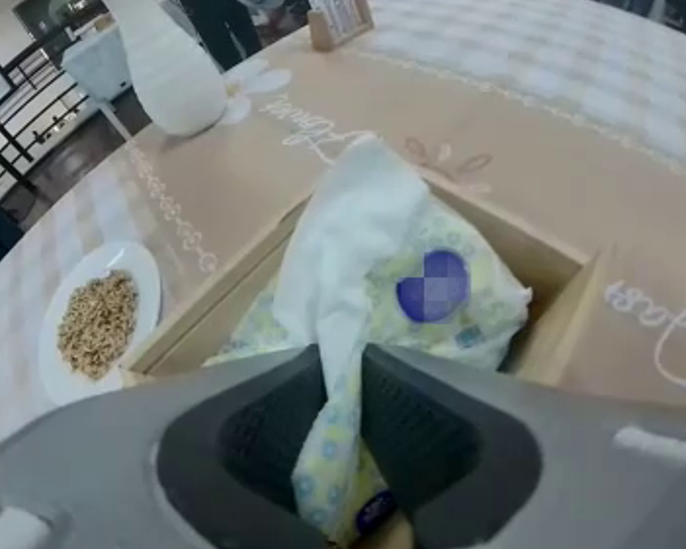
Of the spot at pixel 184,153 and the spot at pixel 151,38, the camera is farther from the spot at pixel 184,153.
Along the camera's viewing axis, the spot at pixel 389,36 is 34 centimeters out.
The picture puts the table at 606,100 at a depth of 21 centimeters.
